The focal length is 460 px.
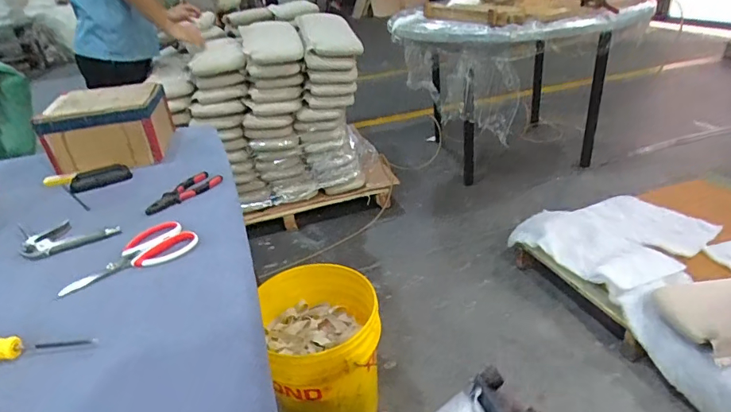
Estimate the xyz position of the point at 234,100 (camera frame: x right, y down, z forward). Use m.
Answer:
(-0.560, -0.451, 1.965)

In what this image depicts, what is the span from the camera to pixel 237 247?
712mm

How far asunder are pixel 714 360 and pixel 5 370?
1391 mm

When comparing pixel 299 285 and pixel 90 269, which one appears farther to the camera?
pixel 299 285

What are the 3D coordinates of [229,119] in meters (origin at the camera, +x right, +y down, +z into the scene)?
(-0.598, -0.378, 2.011)

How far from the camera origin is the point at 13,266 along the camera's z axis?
0.682m

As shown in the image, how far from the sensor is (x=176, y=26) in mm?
2037

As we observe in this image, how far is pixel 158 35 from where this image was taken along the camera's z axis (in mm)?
2080

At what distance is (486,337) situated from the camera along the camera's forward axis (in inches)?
56.08

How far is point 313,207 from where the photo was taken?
2180mm

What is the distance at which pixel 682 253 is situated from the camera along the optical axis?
1.442 m

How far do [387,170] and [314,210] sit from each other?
0.452 meters

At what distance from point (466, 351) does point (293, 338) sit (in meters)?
0.545

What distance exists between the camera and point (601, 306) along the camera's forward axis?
1338mm

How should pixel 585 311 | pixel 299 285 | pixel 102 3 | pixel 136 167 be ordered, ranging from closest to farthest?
pixel 136 167, pixel 299 285, pixel 585 311, pixel 102 3

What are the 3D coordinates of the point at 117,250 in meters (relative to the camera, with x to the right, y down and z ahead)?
(-0.381, 0.068, 0.704)

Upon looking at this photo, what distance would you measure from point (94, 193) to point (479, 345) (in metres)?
1.106

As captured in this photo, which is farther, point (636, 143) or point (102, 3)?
point (636, 143)

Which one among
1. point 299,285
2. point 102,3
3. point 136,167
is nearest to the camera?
point 136,167

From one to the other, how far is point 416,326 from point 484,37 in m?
1.061

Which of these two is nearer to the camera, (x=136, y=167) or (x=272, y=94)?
(x=136, y=167)

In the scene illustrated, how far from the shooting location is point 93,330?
53.2 centimetres

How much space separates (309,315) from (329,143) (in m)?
0.999
